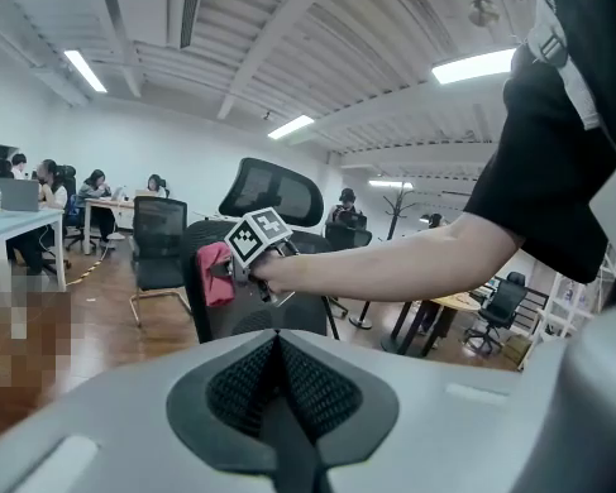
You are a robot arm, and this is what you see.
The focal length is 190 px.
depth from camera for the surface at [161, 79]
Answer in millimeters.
1913 millimeters
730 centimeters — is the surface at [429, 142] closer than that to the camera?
yes
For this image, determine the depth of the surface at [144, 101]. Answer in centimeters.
207.1 centimeters
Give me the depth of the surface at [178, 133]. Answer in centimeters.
262.4 centimeters
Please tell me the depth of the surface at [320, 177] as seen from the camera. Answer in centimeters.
465.4 centimeters
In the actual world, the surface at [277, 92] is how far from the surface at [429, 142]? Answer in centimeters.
274.5 centimeters
